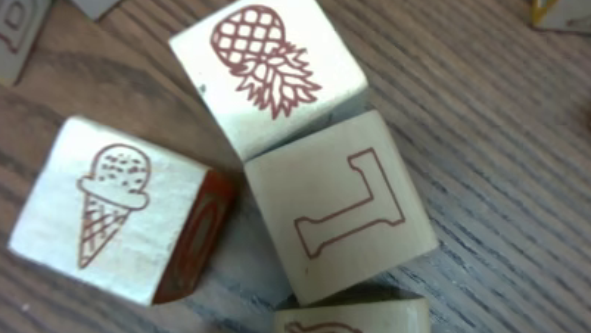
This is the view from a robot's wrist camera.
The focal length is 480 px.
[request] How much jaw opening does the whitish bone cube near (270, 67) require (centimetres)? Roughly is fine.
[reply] around 3 centimetres
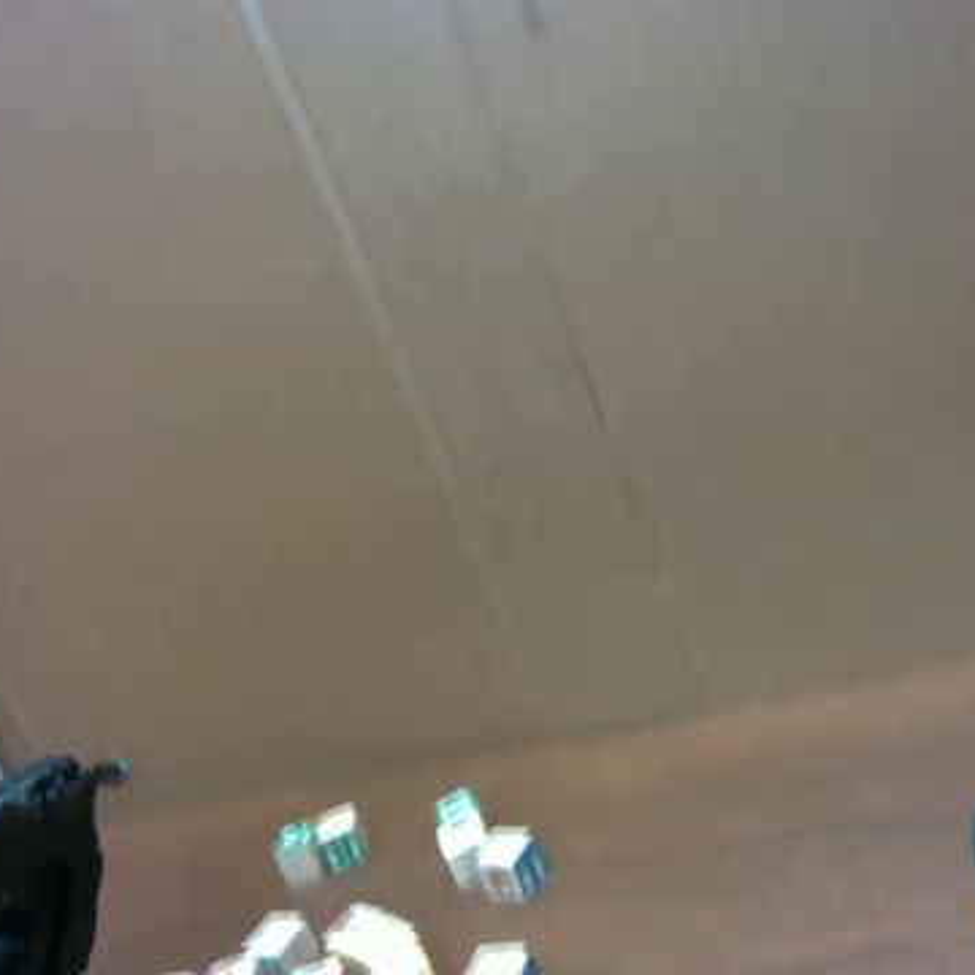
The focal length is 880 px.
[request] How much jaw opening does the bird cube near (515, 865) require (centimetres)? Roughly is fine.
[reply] around 4 centimetres
